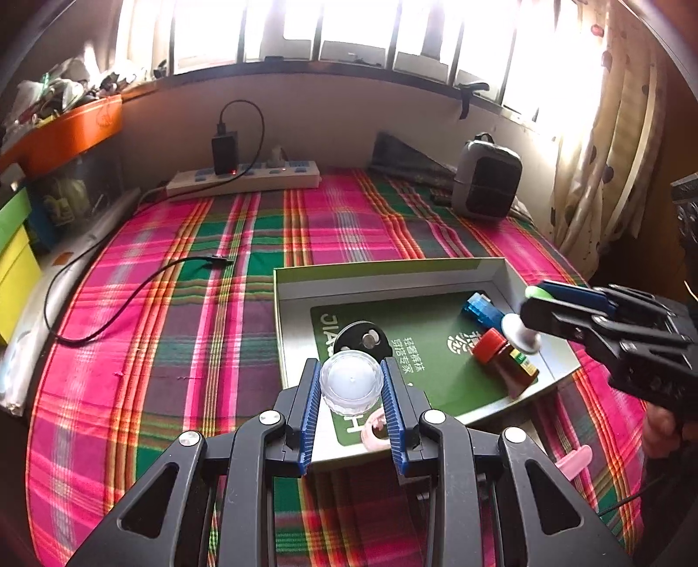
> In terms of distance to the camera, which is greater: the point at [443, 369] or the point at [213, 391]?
point at [443, 369]
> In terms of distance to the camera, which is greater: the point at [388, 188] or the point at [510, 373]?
point at [388, 188]
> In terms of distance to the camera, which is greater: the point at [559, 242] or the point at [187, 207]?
point at [559, 242]
